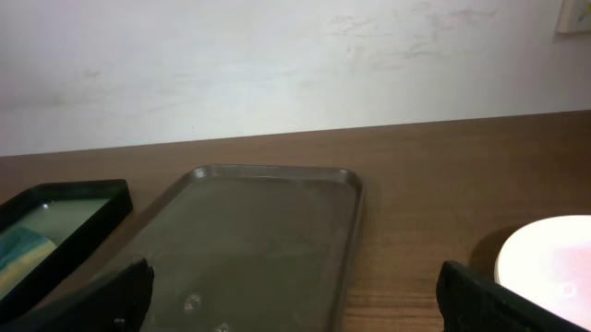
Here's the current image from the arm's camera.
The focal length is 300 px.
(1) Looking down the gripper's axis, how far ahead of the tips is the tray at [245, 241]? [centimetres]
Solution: 21.7
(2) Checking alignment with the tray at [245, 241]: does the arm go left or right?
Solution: left
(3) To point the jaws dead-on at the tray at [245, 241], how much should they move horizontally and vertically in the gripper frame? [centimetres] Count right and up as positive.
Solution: [-5.9, -16.2]
